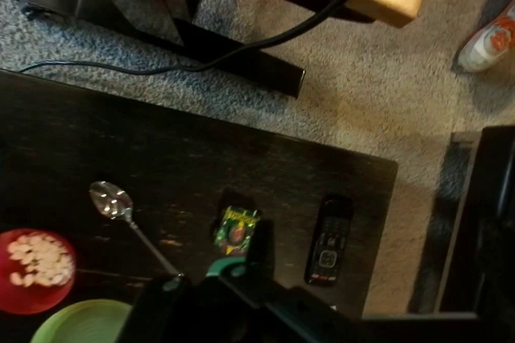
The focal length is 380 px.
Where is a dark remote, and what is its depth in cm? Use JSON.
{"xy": [334, 217], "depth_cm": 63.0}
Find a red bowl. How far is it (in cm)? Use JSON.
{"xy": [15, 298], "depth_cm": 54.0}
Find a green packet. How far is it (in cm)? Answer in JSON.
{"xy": [240, 218], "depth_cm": 61.5}
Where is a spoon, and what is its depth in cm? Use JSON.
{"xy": [111, 200], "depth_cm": 57.6}
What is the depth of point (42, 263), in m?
0.561
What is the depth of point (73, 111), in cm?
55.6
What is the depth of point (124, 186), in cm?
57.9
